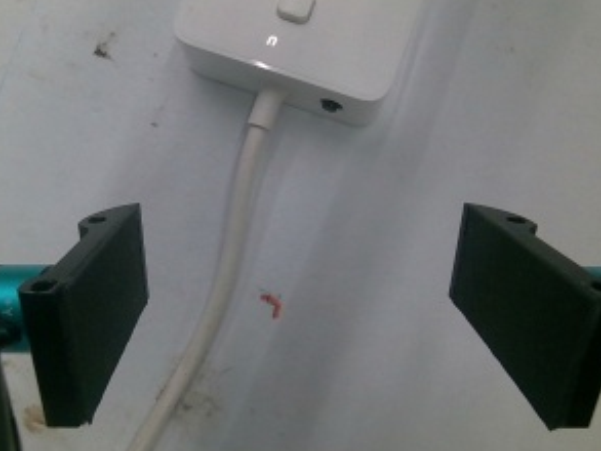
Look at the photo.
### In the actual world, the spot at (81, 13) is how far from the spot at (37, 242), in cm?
Estimated: 10.7 centimetres.

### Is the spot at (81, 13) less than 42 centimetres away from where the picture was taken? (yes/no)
yes

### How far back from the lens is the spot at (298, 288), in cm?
Its depth is about 18.6 centimetres.

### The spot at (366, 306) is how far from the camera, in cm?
18.5 centimetres from the camera.

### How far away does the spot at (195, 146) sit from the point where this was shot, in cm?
Around 19.1 centimetres.

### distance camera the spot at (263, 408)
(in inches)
Depth: 7.2 inches.

